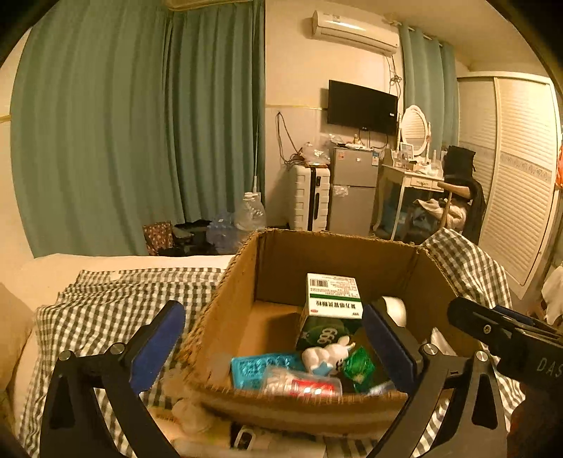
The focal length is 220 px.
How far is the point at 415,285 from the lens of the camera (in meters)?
0.280

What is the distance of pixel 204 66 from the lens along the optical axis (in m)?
1.451

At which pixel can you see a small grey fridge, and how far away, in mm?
[354, 190], 1626 mm

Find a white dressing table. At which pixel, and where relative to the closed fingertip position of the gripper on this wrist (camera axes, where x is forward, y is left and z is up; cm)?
(408,176), offset (136.4, -112.9, 57.5)

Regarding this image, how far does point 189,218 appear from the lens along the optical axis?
2092mm

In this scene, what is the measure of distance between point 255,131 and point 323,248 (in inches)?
71.20

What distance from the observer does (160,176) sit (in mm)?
1731

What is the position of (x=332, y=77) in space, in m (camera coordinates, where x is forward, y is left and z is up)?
(1.505, -0.539, 1.496)

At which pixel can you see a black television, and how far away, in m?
(362, 106), 1.581 m

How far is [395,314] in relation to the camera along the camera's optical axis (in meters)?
0.252

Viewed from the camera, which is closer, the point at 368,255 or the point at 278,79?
the point at 368,255

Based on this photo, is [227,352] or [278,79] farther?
[278,79]

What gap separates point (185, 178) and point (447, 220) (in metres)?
2.249

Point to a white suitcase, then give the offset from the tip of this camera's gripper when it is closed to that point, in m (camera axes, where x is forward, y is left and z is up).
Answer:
[310, 197], offset (1.492, -0.283, 0.370)

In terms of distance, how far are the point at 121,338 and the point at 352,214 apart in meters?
1.743

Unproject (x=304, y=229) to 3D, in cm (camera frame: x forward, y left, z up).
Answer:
(174.9, -25.4, 10.1)

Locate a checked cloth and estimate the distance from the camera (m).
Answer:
(116, 299), 0.338 m

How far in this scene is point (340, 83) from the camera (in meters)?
1.484

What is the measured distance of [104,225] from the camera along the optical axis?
95.6 centimetres

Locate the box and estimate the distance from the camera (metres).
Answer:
[225, 310], 0.216 metres

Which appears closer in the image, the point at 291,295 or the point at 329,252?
the point at 329,252

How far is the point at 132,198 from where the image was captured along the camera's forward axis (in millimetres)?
1219

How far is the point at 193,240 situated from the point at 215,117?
1.138m
